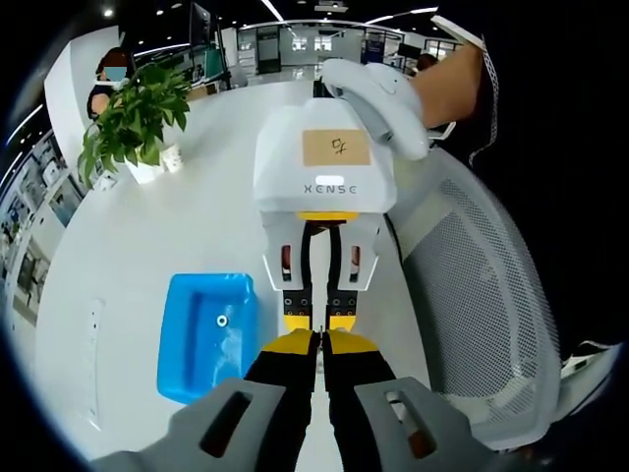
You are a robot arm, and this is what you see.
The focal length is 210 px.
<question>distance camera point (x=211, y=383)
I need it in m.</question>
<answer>0.188</answer>
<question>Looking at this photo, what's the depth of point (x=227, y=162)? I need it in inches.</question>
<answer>19.1</answer>
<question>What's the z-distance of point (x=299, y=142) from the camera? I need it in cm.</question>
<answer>7.4</answer>
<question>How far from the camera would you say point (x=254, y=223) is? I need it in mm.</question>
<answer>355</answer>
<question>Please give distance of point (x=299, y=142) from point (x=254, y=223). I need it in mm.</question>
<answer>301</answer>
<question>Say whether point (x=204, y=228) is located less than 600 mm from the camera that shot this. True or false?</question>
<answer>True</answer>
